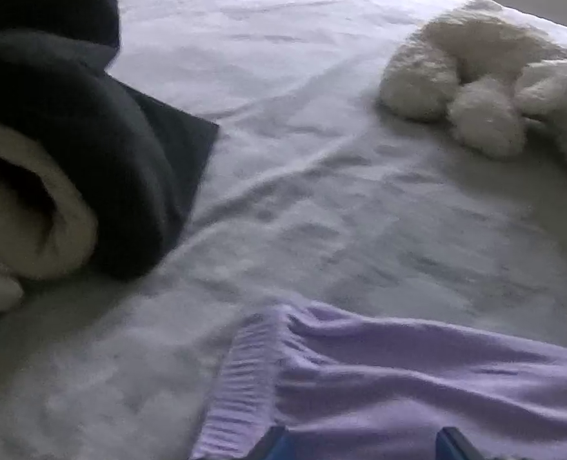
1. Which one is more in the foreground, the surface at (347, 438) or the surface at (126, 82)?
The surface at (347, 438).
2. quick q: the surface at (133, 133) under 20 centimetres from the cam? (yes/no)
No.
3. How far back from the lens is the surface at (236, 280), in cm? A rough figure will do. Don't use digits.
Twenty-five centimetres.
